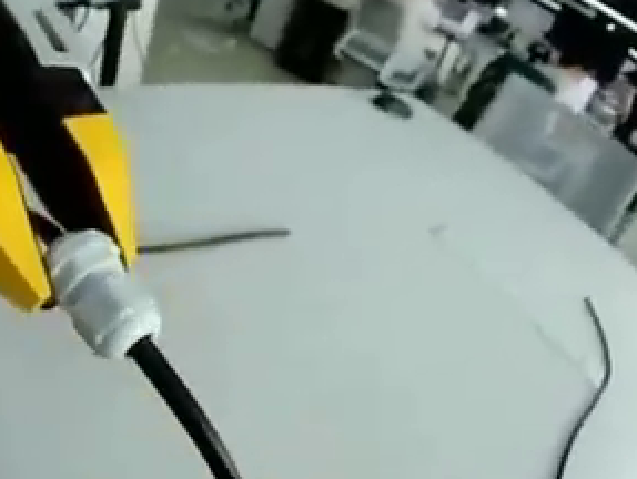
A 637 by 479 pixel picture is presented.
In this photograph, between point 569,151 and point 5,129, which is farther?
point 569,151

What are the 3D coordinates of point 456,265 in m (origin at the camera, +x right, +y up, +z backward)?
(0.174, -0.030, -0.572)

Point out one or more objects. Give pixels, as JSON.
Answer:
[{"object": "black cable", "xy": [196, 429]}, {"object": "cable gland", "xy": [96, 287]}]

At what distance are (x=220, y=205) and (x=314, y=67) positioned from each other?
315.4 centimetres

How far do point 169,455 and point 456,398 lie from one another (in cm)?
24.9

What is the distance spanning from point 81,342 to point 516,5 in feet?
16.19

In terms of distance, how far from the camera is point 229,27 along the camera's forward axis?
412.9cm

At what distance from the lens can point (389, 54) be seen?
283.4 cm

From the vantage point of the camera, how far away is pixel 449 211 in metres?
0.70

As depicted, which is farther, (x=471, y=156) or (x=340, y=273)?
(x=471, y=156)

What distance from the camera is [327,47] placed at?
326.3 centimetres

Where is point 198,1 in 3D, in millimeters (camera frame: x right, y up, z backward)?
(-1101, 2436, -4208)

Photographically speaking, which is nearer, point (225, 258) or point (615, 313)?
point (225, 258)

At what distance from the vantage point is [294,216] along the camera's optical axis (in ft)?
1.69

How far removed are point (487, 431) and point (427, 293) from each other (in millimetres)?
168

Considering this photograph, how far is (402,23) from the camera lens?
2.74 m

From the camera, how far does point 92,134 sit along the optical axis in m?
0.12

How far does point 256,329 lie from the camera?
0.36 metres
